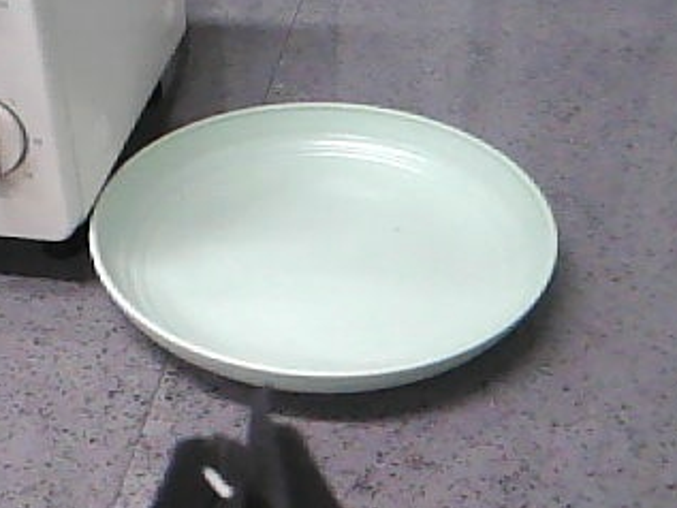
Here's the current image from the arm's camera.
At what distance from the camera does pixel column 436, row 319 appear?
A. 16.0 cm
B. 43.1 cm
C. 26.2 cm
B.
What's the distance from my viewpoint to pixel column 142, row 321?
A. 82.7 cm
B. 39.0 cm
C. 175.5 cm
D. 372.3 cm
B.
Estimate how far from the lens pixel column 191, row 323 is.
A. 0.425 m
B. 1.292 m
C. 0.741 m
A.
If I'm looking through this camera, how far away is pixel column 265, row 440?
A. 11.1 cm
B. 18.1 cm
A.
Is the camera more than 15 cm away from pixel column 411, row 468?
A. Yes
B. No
A.
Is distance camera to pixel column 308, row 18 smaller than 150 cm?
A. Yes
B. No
A.
